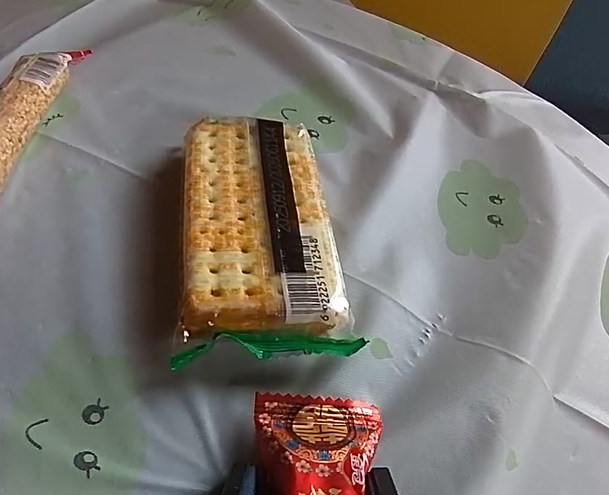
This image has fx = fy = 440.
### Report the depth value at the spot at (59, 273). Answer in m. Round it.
The camera is 0.14 meters from the spot at (59, 273).

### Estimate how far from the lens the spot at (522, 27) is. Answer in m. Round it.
It's about 0.66 meters away.

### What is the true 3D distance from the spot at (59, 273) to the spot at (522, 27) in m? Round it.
Just about 0.82 meters.

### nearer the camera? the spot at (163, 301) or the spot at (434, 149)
The spot at (163, 301) is nearer the lens.

